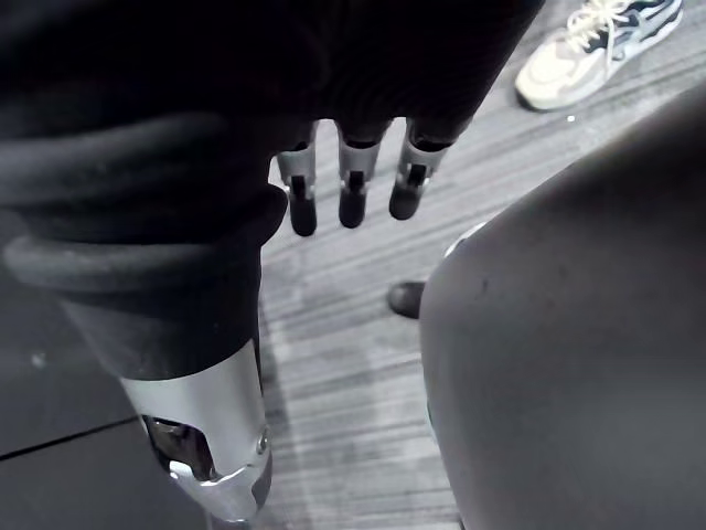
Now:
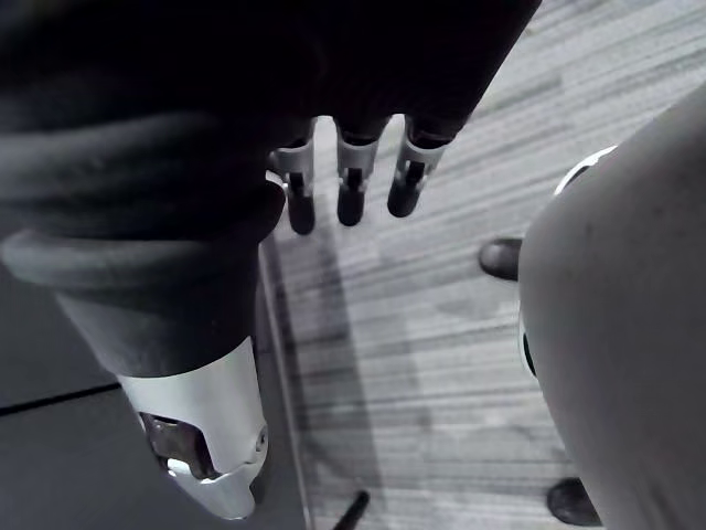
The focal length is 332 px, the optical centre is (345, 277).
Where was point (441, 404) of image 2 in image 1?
[362, 440]
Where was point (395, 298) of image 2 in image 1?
[317, 339]
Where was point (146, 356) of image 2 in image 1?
on the gripper
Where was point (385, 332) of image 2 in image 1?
[309, 373]
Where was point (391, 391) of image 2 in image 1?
[316, 431]
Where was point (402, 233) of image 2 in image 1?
[321, 277]
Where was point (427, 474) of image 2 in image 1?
[352, 512]
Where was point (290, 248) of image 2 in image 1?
hidden
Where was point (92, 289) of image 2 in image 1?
on the gripper
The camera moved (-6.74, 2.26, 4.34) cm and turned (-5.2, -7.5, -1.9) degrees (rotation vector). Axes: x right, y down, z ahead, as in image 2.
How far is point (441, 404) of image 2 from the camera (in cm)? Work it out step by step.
Match in image 1: (362, 440)
Lens distortion: small
Without the rotation = (362, 440) rotated by (5.2, 7.5, 1.9) degrees = (400, 407)
Shift in x = 400 − 441 = -41 px
Pixels from centre = 400 − 345 = 55 px
Depth = (focal length × move right − pixels from centre × move ahead) / shift = (332 × (-6.74) − 55 × 4.34) / (-41) = (-2237.68 − 238.7) / (-41) = -2476.38 / (-41) = 60.4 cm
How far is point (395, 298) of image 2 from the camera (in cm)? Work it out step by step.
Match in image 1: (317, 339)
Lens distortion: small
Without the rotation = (317, 339) rotated by (5.2, 7.5, 1.9) degrees = (359, 308)
Shift in x = 359 − 395 = -36 px
Pixels from centre = 359 − 345 = 14 px
Depth = (focal length × move right − pixels from centre × move ahead) / shift = (332 × (-6.74) − 14 × 4.34) / (-36) = (-2237.68 − 60.76) / (-36) = -2298.44 / (-36) = 63.8 cm
